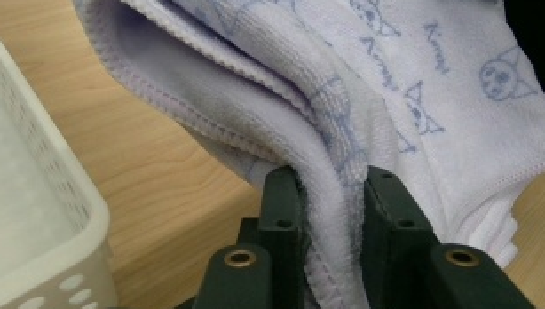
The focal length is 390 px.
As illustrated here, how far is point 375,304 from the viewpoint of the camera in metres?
0.082

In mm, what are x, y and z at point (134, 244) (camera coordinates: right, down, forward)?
(-82, 54, 230)

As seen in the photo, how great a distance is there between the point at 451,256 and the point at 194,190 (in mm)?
212

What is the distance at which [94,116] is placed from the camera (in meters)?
0.300

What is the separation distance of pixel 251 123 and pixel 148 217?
169 millimetres

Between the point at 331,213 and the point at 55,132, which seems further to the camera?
the point at 55,132

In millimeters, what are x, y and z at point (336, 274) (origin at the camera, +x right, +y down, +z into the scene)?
(15, 29, 90)

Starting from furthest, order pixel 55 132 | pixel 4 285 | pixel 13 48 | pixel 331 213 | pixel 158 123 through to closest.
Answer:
pixel 13 48 → pixel 158 123 → pixel 55 132 → pixel 4 285 → pixel 331 213

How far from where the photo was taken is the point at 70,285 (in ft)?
0.518

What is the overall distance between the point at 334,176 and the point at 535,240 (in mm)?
252

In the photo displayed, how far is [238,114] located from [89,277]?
0.368ft

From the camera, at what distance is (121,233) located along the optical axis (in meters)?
0.234

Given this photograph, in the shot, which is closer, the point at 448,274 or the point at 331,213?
the point at 448,274

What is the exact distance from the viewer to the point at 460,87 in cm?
18.6

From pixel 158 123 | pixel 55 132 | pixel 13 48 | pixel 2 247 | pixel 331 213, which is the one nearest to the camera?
pixel 331 213

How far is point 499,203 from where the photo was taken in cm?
18.4

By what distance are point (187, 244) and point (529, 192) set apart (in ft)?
0.883

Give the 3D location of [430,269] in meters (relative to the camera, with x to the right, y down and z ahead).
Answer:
(0.029, 0.021, 0.069)

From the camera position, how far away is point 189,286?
216 mm

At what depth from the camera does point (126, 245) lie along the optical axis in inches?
9.02

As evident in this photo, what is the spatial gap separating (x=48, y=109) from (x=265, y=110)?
262mm

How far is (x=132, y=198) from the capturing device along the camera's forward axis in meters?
0.253

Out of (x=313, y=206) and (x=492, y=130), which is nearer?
(x=313, y=206)
